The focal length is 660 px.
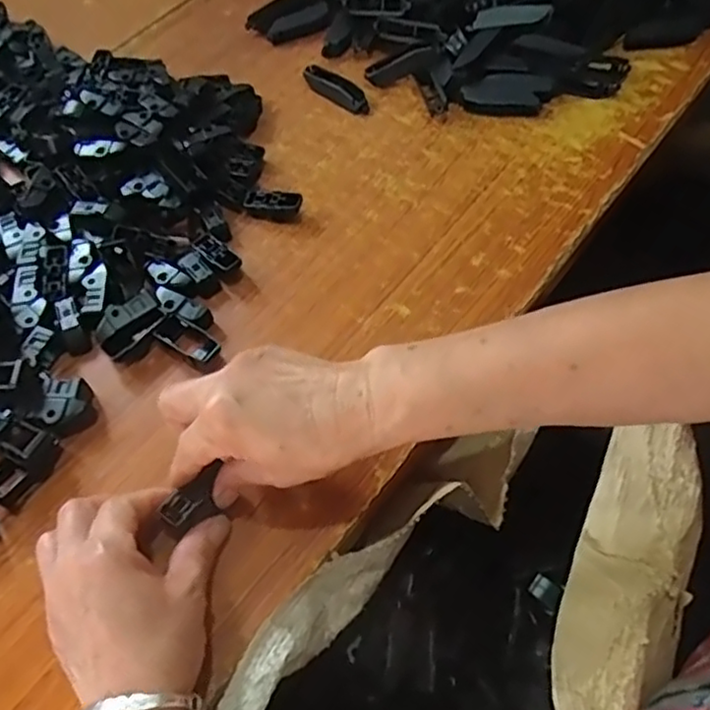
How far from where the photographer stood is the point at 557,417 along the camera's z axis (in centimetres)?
33.5

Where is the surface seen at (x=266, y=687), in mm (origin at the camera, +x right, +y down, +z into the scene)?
(-48, 178, 351)

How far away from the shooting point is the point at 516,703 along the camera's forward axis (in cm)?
39.5

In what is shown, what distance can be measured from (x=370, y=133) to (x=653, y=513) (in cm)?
38.9

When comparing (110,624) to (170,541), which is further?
(170,541)

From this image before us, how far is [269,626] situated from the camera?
37.6cm

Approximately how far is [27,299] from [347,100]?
32.4 cm

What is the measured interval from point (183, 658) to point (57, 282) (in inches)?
12.03

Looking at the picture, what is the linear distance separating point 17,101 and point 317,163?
276mm

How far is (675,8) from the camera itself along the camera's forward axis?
61.1 centimetres

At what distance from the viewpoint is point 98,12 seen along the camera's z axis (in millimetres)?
707

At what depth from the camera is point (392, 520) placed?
1.478 ft

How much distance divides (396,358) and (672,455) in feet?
0.685

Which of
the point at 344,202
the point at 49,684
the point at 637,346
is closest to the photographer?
the point at 637,346

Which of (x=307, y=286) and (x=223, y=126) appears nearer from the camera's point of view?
(x=307, y=286)

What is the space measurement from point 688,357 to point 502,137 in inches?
13.09

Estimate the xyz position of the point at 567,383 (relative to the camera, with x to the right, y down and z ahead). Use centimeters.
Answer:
(10.4, 1.4, 32.1)

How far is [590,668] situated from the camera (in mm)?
346

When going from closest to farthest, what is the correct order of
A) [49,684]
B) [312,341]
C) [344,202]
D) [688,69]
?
1. [49,684]
2. [312,341]
3. [344,202]
4. [688,69]

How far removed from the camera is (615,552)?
0.395m

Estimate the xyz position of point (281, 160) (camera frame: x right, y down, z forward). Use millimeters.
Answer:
(-64, -171, 578)

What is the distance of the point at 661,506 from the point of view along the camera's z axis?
1.344 ft

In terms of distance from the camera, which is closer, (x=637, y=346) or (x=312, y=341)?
(x=637, y=346)
